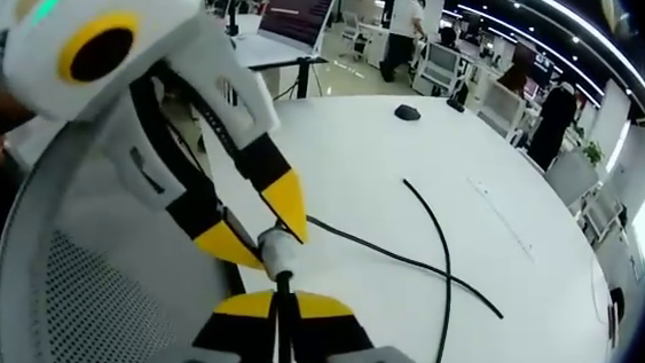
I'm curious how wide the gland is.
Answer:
2.2 cm wide.
